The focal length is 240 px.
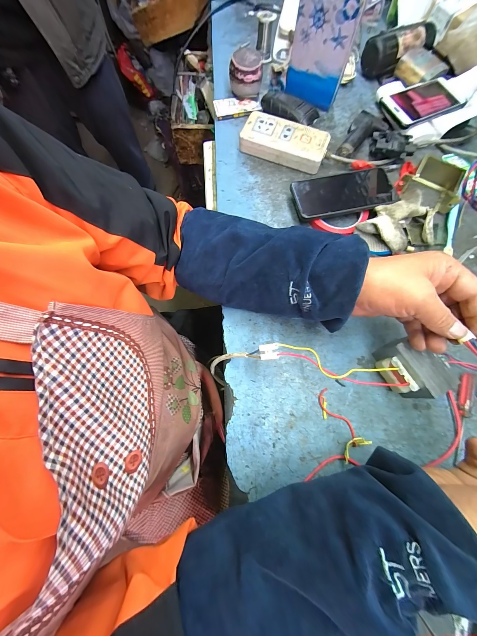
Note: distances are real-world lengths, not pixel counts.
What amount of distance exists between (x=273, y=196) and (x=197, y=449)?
46.2 centimetres

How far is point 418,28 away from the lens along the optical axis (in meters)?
0.46

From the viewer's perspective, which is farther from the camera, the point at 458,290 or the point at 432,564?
the point at 458,290

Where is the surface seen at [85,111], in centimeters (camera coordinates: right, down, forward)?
(-49.3, -66.5, 76.8)

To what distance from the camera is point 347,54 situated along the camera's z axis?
1.279ft

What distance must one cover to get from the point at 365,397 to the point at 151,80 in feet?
7.05

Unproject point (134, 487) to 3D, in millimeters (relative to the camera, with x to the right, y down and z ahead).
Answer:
(-85, 139, 195)

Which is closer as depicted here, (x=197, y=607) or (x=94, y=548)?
(x=94, y=548)

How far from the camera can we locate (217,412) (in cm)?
47.0

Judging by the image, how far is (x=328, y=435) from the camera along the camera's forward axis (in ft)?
0.97

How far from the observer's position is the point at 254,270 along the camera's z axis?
266mm

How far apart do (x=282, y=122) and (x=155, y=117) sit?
1590mm

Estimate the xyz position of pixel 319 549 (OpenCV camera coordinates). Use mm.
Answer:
(61, 177, 181)

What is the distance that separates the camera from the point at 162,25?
907mm

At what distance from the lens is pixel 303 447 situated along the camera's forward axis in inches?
11.49

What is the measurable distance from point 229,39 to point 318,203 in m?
0.51

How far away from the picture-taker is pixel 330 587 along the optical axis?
168 millimetres

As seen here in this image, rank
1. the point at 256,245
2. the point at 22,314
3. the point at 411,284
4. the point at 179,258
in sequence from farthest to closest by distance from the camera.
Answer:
the point at 179,258 → the point at 256,245 → the point at 411,284 → the point at 22,314

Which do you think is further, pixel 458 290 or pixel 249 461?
pixel 249 461

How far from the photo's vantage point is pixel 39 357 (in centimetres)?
15.0

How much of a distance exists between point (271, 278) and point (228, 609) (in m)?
0.28

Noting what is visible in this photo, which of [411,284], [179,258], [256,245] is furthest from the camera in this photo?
[179,258]

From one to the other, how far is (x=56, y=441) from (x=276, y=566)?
18.5 cm
